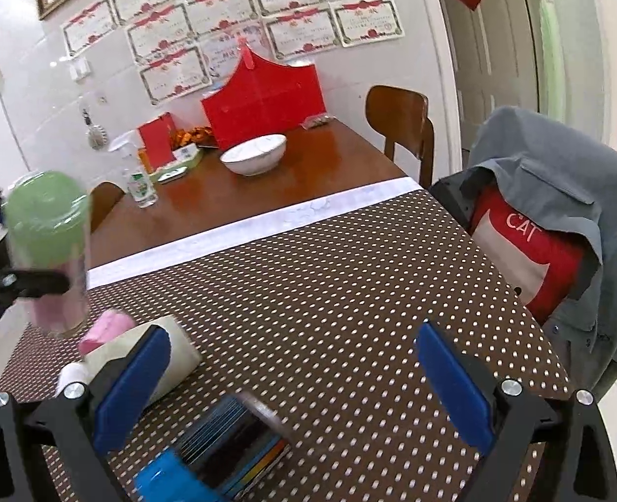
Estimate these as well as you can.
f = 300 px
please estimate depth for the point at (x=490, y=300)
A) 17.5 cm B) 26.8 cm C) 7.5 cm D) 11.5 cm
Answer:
B) 26.8 cm
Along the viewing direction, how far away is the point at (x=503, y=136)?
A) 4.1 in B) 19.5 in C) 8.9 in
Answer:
B) 19.5 in
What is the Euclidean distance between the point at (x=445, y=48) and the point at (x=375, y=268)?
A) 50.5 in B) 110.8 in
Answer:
A) 50.5 in
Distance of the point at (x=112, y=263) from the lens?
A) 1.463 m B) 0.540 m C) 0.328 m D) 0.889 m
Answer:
B) 0.540 m
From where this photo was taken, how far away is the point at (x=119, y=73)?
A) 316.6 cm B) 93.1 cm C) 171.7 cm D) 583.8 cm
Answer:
B) 93.1 cm
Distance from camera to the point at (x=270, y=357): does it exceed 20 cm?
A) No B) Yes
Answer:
B) Yes
